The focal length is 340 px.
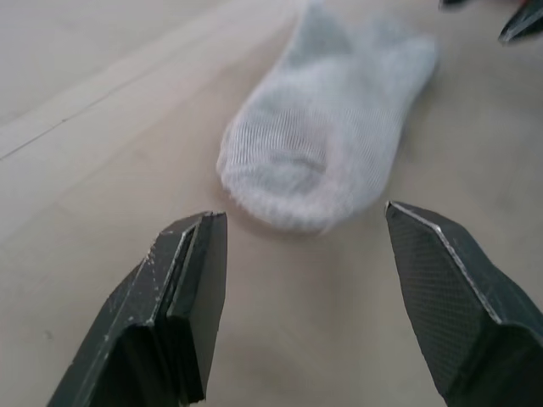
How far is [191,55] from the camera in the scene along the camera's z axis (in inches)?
9.23

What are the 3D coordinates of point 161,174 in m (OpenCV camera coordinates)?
(-0.051, -0.012, 0.159)

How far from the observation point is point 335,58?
0.202m

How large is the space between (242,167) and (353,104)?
2.71 inches

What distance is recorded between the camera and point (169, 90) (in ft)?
0.680

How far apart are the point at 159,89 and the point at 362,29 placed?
145 mm

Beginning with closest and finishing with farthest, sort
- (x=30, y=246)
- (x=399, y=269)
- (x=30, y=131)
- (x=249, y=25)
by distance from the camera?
(x=399, y=269)
(x=30, y=246)
(x=30, y=131)
(x=249, y=25)

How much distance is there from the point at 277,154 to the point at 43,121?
0.134 metres

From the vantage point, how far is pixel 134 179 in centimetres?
15.7

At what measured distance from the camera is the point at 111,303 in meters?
0.059

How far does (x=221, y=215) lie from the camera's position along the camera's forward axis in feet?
0.285

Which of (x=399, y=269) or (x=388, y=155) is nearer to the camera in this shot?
(x=399, y=269)

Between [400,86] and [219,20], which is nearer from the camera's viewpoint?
[400,86]

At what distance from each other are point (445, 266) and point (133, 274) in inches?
2.36

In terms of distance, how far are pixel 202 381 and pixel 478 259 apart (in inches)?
2.25

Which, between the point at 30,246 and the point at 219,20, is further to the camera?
the point at 219,20

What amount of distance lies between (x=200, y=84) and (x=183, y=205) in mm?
100

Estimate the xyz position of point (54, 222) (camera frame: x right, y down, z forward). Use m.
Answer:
(-0.091, 0.010, 0.140)

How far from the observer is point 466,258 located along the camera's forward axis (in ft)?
0.208

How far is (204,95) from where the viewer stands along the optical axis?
20.4cm

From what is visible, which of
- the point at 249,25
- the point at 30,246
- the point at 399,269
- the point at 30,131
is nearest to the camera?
the point at 399,269

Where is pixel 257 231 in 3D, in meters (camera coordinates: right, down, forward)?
(-0.005, 0.013, 0.135)

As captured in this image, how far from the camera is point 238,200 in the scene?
0.141m
